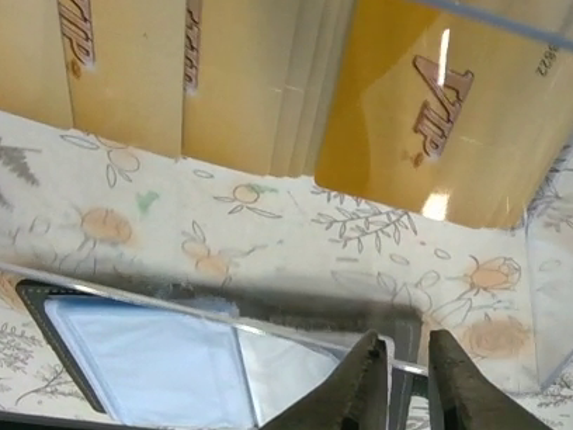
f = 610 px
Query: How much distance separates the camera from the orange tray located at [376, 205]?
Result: I can't find the orange tray in this picture.
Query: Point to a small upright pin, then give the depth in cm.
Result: I can't answer that: there isn't a small upright pin in the photo.
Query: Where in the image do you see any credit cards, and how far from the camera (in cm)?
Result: [131, 49], 16.4 cm
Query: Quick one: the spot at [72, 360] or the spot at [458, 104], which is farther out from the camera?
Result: The spot at [72, 360].
